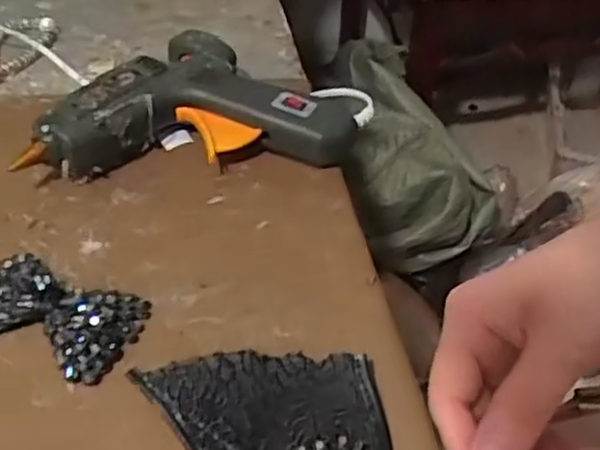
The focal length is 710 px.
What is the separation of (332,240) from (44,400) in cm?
17.8

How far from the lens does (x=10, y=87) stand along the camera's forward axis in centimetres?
52.9

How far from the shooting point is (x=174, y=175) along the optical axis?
0.46m

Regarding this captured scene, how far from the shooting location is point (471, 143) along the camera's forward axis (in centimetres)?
158.3

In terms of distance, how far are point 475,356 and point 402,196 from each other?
82.6 centimetres

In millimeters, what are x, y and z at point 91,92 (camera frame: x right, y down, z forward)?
(-133, -84, 440)

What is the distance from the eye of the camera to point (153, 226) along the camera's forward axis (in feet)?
1.40

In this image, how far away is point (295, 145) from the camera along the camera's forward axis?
1.513 feet

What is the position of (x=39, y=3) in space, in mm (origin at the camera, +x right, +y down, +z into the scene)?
(-240, -204, 630)

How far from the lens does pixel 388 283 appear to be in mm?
1158

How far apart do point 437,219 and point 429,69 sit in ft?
1.26

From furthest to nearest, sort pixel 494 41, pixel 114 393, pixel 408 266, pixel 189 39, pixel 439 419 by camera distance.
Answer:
pixel 494 41, pixel 408 266, pixel 189 39, pixel 114 393, pixel 439 419

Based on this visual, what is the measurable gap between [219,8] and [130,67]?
7.82 inches

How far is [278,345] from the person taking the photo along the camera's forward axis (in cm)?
37.4

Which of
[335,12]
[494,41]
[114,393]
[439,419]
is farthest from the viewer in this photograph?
[335,12]

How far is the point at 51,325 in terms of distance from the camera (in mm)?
357

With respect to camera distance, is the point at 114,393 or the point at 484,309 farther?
the point at 114,393

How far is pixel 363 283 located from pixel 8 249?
0.679 ft

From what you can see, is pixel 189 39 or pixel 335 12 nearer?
pixel 189 39

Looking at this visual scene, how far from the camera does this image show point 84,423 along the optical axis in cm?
33.3

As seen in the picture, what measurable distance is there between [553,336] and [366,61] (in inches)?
41.27

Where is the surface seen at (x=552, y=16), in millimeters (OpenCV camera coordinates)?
(471, -389, 1307)

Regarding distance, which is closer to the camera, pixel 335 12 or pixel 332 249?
pixel 332 249
